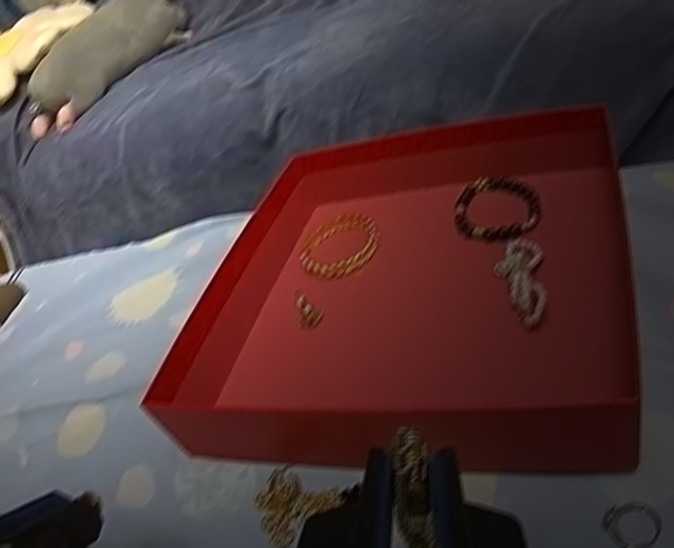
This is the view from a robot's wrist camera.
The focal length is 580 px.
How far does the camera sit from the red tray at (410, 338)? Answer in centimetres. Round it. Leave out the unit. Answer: 32
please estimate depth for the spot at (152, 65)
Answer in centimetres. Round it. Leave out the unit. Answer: 120
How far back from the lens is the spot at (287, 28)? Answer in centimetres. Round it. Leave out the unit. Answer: 105
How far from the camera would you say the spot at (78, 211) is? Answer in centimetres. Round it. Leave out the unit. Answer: 114
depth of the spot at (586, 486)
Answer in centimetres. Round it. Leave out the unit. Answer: 21
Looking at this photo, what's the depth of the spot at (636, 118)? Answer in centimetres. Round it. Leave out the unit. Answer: 69
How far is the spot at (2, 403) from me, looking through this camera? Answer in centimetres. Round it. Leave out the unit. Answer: 43
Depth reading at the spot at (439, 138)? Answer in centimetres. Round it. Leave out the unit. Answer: 40
